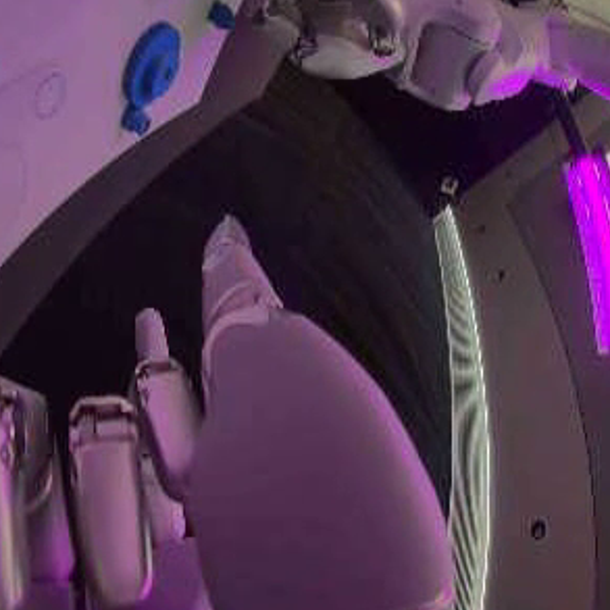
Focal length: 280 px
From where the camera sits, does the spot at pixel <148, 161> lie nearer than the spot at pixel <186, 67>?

nope

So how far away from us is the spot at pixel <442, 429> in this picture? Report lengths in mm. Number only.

1268

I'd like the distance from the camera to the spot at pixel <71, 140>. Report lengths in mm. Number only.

146

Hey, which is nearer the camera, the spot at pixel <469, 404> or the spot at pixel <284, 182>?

spot at pixel <284, 182>

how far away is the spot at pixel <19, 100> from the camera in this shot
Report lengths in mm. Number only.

83

